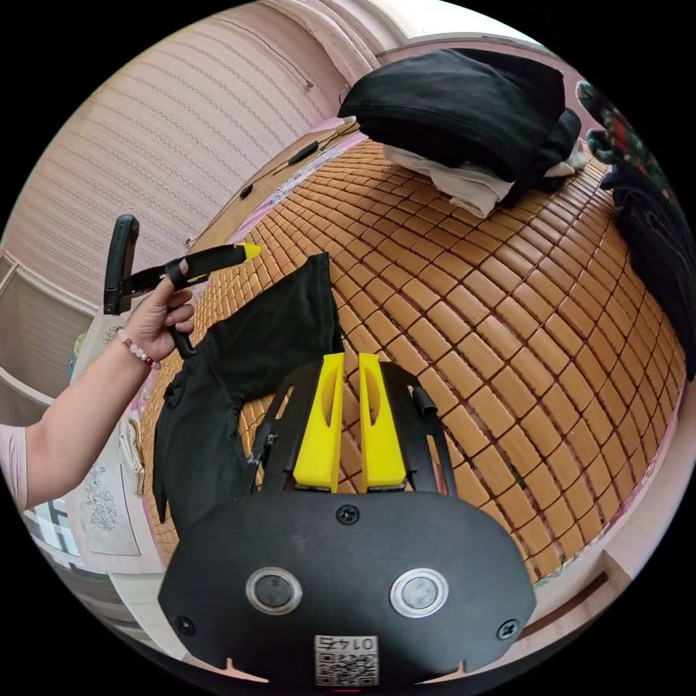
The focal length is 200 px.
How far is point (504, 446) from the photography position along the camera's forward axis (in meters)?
0.11

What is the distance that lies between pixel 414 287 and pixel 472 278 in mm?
56

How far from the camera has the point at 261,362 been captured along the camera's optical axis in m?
0.25

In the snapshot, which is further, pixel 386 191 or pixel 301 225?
pixel 301 225

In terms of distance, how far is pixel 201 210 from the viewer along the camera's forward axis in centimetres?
98.5

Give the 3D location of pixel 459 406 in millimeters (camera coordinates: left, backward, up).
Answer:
(-82, -136, -38)

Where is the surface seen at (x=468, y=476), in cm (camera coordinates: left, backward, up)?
(-8.7, -11.7, -8.8)

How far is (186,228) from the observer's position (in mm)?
1015

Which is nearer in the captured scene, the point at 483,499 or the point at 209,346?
the point at 483,499

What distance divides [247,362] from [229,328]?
9.1cm

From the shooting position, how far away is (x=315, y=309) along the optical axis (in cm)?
23.0

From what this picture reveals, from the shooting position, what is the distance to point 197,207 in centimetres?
95.5

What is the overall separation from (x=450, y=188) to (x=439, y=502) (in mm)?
281

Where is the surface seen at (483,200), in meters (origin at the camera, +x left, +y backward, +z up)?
(-0.138, -0.144, 0.158)

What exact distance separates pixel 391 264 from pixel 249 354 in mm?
220

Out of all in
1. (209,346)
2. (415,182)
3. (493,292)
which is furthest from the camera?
(209,346)

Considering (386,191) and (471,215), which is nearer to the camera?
(471,215)

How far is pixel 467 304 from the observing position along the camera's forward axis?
6.06 inches

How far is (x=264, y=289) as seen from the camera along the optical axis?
312 millimetres

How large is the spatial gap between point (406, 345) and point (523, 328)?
0.10 meters

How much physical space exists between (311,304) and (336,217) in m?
0.17

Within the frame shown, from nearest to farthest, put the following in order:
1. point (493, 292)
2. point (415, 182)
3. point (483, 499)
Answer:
point (483, 499)
point (493, 292)
point (415, 182)

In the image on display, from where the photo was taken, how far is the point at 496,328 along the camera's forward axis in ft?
0.45
